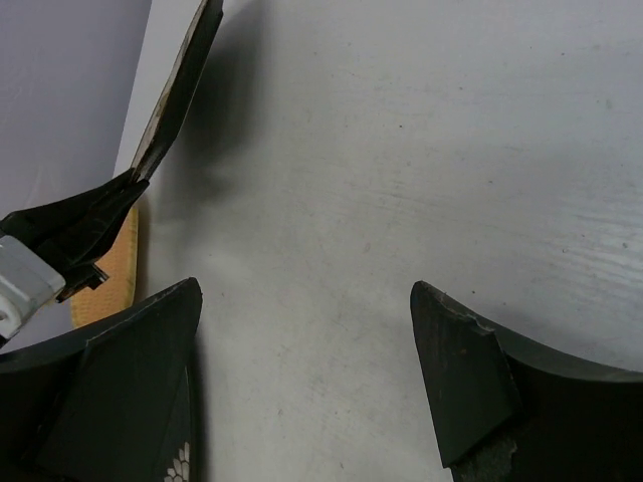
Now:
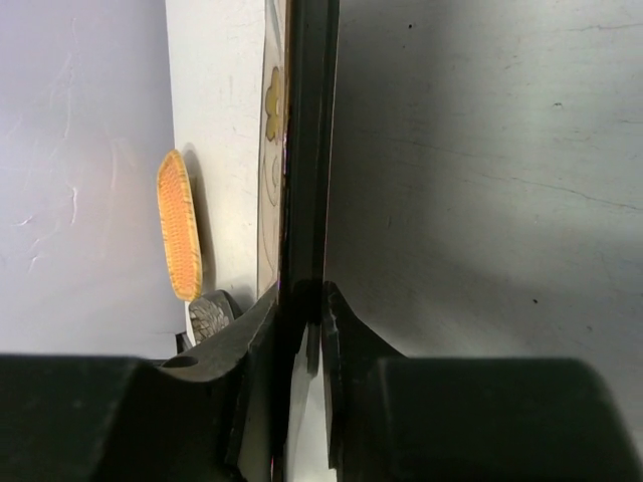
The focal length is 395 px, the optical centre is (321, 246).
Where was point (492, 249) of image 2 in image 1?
[448, 262]
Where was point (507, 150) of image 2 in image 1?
[462, 204]
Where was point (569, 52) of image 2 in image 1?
[498, 157]
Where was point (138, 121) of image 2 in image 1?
[75, 148]
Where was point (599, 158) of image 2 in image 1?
[512, 211]
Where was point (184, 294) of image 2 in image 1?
hidden
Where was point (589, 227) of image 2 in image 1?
[507, 247]
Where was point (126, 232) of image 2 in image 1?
hidden
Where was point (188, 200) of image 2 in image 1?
[133, 230]
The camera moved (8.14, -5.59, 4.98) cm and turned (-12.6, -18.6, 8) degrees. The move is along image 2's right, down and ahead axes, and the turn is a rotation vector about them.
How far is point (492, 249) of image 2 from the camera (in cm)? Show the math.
Same point in image 1: (448, 262)
Lens distortion: small
Corrected for the turn = (448, 262) rotated by (12.6, 18.6, -8) degrees = (612, 136)
Parallax in x = 612 - 492 = 120 px
Pixels from centre = 612 - 321 = 291 px
Depth = (focal length * move right - pixels from centre * move ahead) / parallax = (395 * 8.14 - 291 * 4.98) / 120 = (3215.3 - 1449.18) / 120 = 1766.12 / 120 = 14.7 cm
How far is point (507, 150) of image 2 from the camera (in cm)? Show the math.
Same point in image 1: (462, 204)
Lens distortion: small
Corrected for the turn = (462, 204) rotated by (12.6, 18.6, -8) degrees = (631, 58)
Parallax in x = 631 - 507 = 124 px
Pixels from centre = 631 - 321 = 310 px
Depth = (focal length * move right - pixels from centre * move ahead) / parallax = (395 * 8.14 - 310 * 4.98) / 124 = (3215.3 - 1543.8) / 124 = 1671.5 / 124 = 13.5 cm
